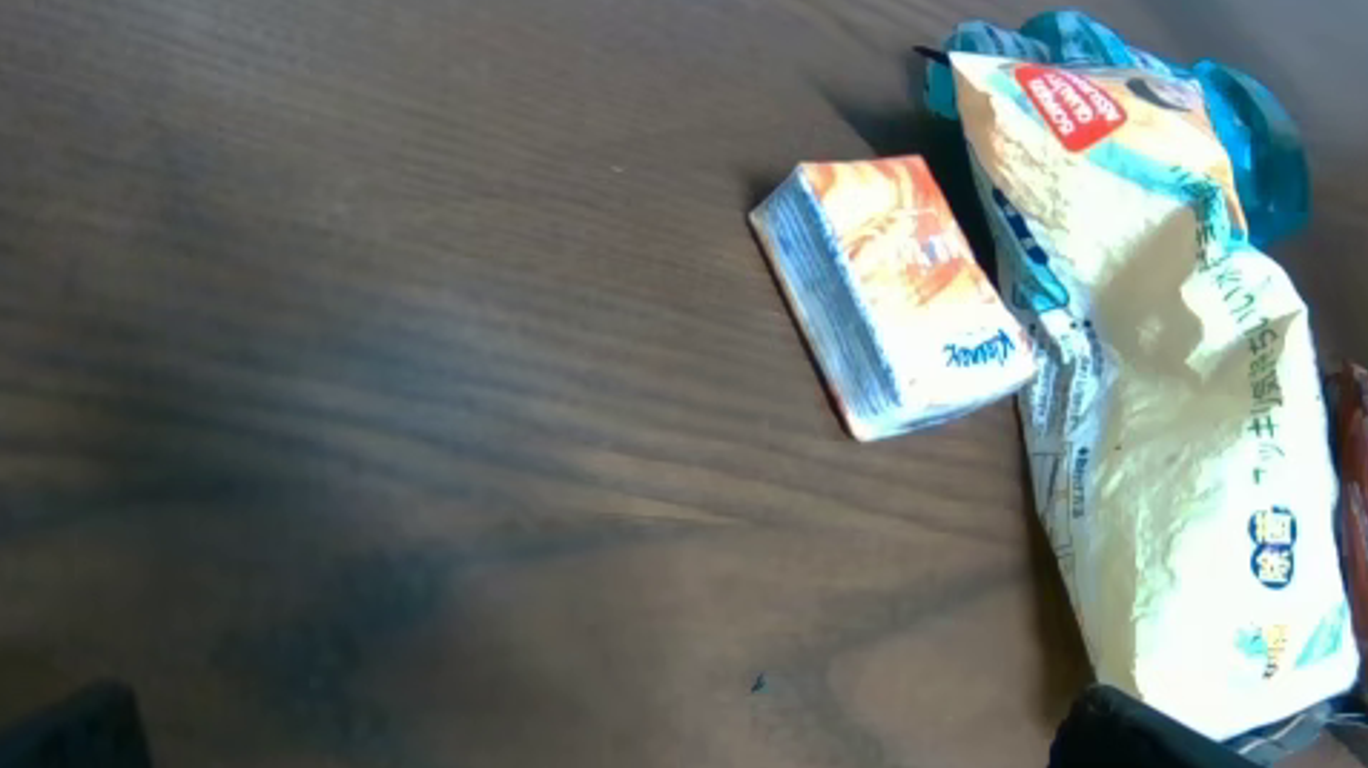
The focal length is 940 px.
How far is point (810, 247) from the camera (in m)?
0.24
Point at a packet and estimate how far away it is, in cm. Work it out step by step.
Pixel: (919, 345)
Edges: (834, 165), (952, 416)
Size in pixels = sqrt((952 - 834)**2 + (416 - 165)**2) = 277 px
Physical size ~ 7.3 cm
Distance from the camera = focal length * physical size / size in pixels = 940 * 7.3 / 277 = 24.8 cm
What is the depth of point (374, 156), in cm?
21.5
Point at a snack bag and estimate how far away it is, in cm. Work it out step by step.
Pixel: (1174, 402)
Edges: (1104, 68), (1235, 734)
Size in pixels = sqrt((1235 - 1104)**2 + (734 - 68)**2) = 679 px
Physical size ~ 17.4 cm
Distance from the camera = focal length * physical size / size in pixels = 940 * 17.4 / 679 = 24.1 cm
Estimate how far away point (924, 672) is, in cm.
22.7
